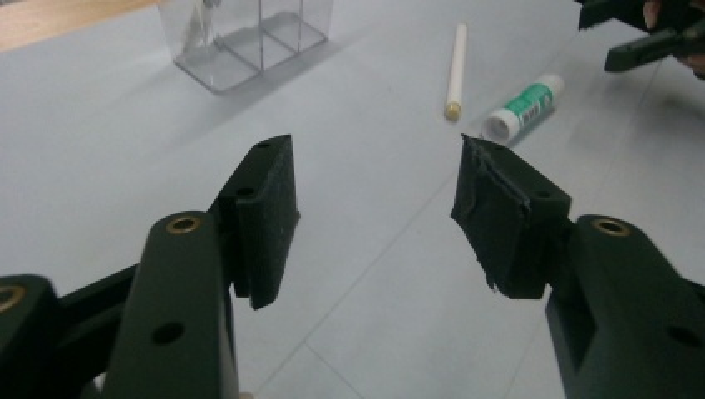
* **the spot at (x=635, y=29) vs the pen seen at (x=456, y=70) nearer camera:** the pen seen at (x=456, y=70)
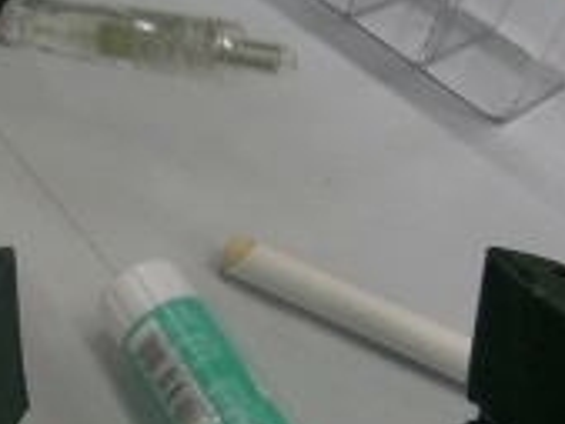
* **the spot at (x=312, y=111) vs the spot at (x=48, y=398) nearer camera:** the spot at (x=48, y=398)
